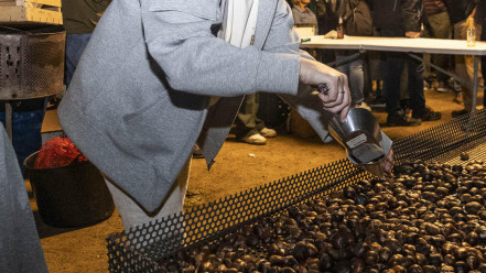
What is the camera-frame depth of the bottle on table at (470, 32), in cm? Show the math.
Opposite edges: (471, 15), (471, 46)
Physical size across the view ≈ 26.5 cm
Size in pixels = 46 − 15 = 31 px
Focal length ≈ 570 px
Distance = focal length × physical size ÷ size in pixels = 570 × 26.5 ÷ 31 = 487.3 cm
